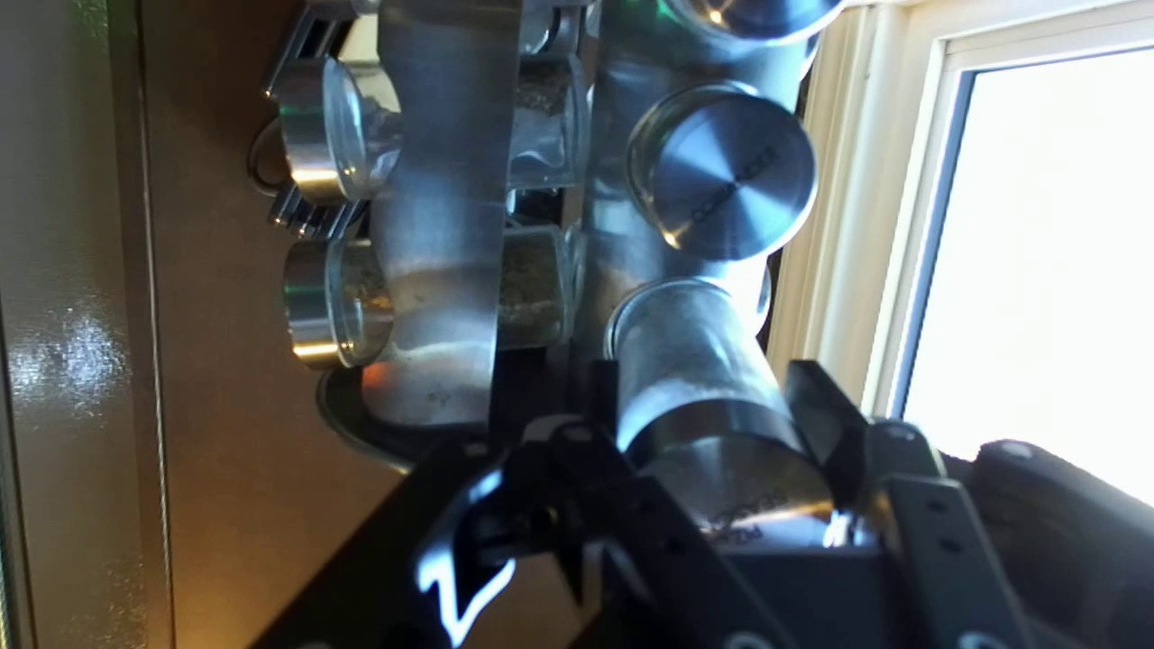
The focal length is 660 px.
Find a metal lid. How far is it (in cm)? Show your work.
Pixel: (723, 163)
Opposite edges: (700, 86), (745, 257)
Span in the image = √((745 − 700)² + (257 − 86)²) = 177 px
Real span ≈ 5.3 cm
Distance = focal length × real span / span in the image = 660 × 5.3 / 177 = 19.8 cm
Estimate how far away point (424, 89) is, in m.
0.218
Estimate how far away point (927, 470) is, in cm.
11.2
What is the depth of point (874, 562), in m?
0.093
